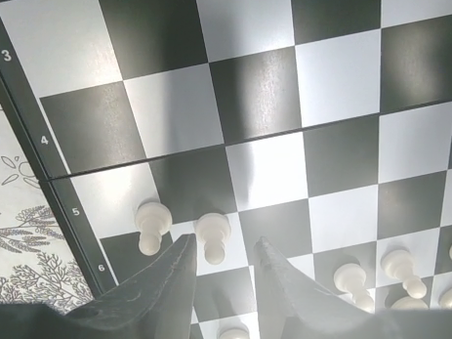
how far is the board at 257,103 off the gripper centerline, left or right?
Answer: 1.2 centimetres right
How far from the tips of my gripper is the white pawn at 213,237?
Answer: 1.2 centimetres
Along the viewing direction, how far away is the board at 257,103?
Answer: 14.6 centimetres
